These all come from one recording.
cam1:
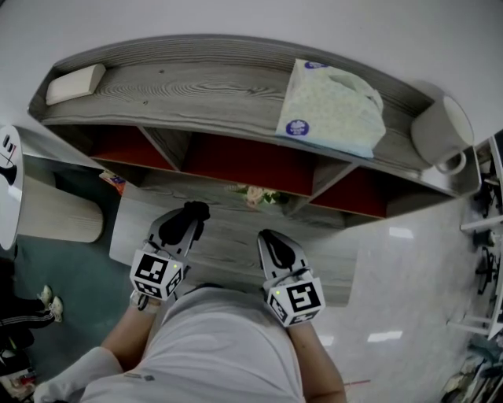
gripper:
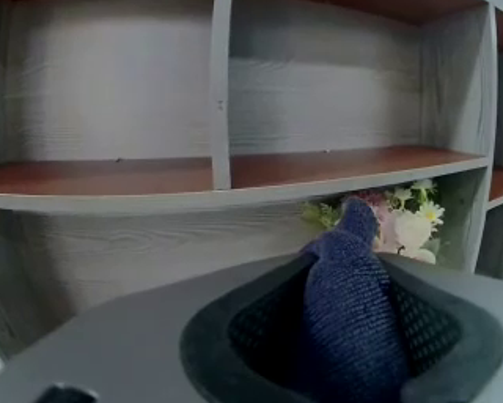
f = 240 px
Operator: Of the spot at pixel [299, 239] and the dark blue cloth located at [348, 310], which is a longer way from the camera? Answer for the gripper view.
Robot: the spot at pixel [299, 239]
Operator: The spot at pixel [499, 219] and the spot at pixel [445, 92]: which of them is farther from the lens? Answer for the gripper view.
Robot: the spot at pixel [499, 219]
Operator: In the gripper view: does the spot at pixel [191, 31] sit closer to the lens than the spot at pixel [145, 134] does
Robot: yes
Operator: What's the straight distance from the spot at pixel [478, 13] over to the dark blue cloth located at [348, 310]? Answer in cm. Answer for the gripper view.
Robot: around 35.8 centimeters
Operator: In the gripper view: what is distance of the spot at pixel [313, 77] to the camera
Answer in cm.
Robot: around 27.0 centimeters
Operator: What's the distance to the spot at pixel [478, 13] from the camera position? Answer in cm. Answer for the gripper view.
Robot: around 13.6 centimeters
